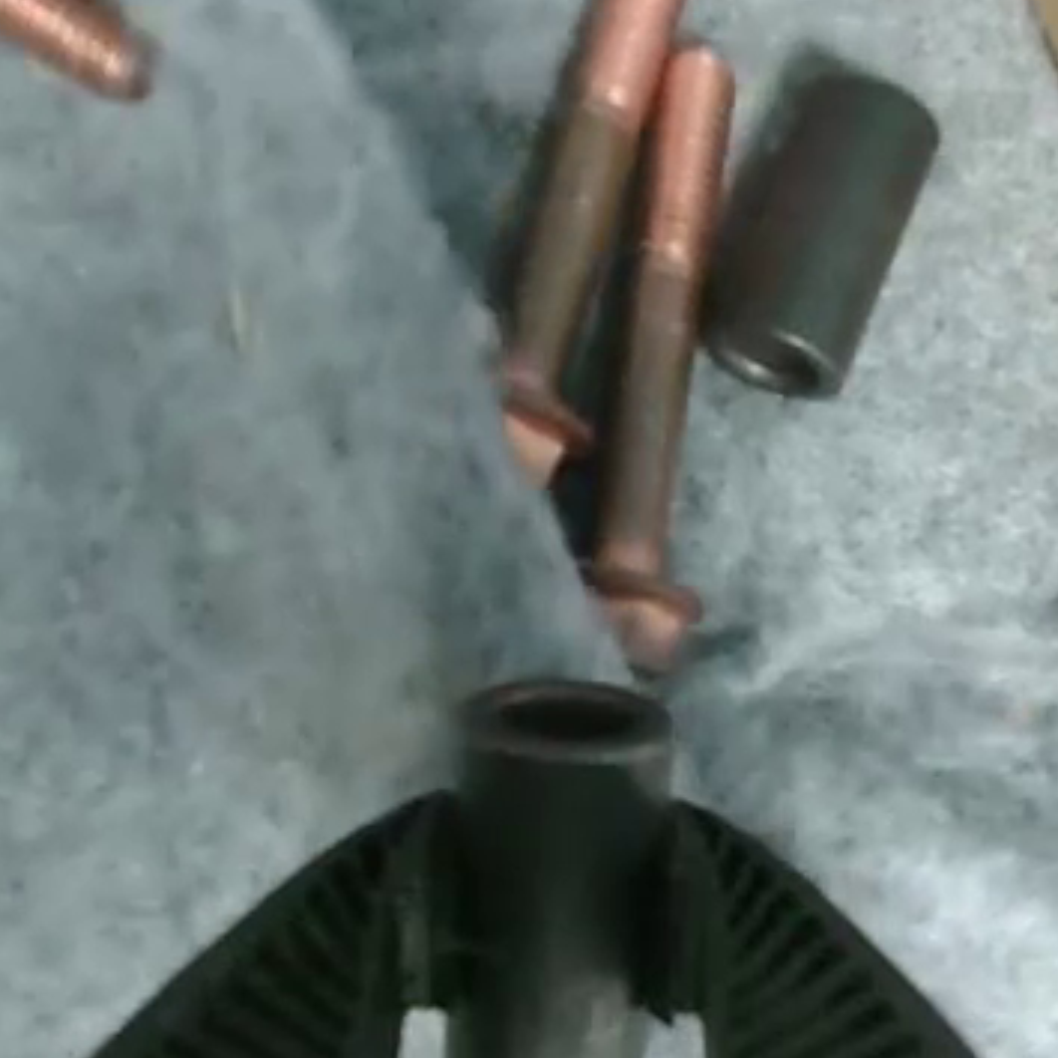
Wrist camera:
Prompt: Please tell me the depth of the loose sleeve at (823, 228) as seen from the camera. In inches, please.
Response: 6 inches

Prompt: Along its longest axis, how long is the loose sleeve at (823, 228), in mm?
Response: 39 millimetres

